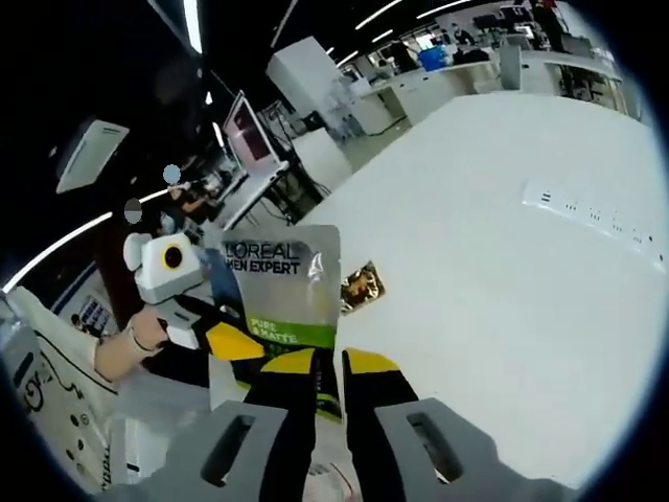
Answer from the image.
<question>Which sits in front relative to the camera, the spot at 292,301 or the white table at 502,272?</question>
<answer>spot at 292,301</answer>
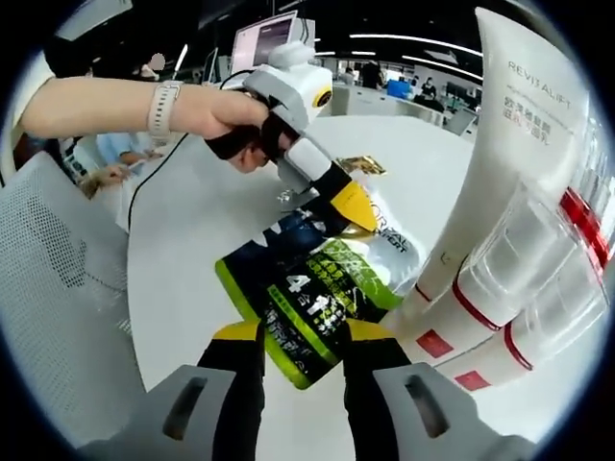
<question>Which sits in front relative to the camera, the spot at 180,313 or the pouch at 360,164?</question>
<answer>spot at 180,313</answer>
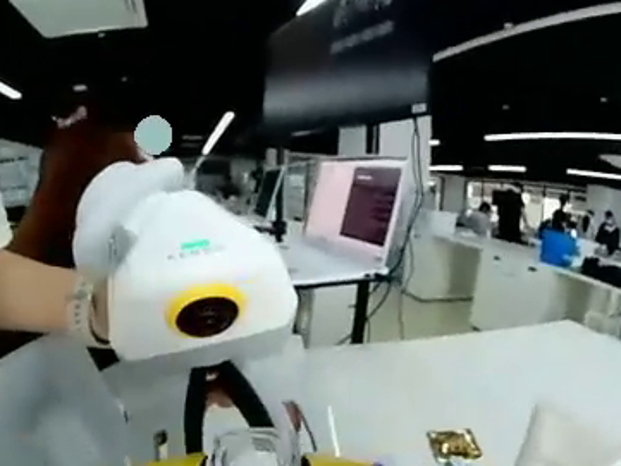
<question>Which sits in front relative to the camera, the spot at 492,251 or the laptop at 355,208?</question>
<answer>laptop at 355,208</answer>
